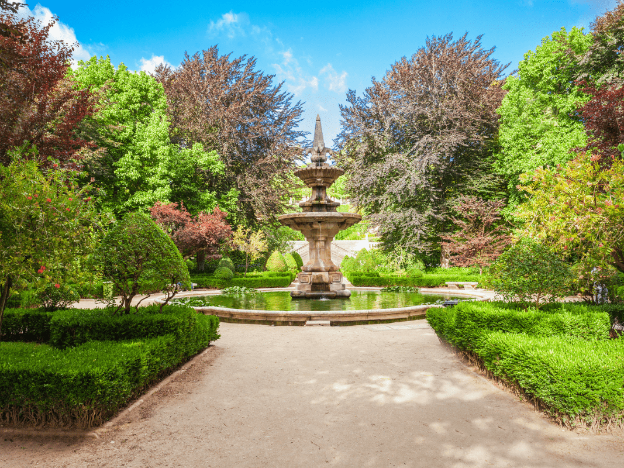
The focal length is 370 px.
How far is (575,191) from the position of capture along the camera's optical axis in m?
5.94

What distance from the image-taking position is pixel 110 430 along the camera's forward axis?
3.93 meters

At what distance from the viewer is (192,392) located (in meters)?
5.13

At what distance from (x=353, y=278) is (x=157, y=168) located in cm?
1347

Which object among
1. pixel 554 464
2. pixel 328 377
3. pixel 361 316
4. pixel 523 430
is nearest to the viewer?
pixel 554 464

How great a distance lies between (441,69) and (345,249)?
64.6 ft

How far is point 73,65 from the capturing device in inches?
933

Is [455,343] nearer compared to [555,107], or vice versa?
[455,343]

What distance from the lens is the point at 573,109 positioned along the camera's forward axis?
68.0 ft

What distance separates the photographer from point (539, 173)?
6509 mm

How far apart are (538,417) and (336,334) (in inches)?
192

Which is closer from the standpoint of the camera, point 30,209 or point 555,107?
point 30,209

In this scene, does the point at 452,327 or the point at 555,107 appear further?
the point at 555,107

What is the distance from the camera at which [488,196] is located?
85.0 feet

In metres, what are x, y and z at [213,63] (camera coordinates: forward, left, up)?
(25.73, 6.96, 11.99)

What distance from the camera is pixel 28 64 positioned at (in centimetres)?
985

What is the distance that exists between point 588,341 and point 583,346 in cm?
55

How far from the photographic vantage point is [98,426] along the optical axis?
395 centimetres

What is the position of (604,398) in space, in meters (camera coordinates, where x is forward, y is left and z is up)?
(3.91, -3.05, -1.71)

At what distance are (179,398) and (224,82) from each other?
2509 centimetres

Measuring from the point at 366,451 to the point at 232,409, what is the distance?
1.80 meters

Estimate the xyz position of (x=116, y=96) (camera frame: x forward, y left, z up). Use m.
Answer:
(22.83, 12.31, 8.61)

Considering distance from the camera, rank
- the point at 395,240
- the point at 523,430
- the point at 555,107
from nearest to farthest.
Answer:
1. the point at 523,430
2. the point at 555,107
3. the point at 395,240
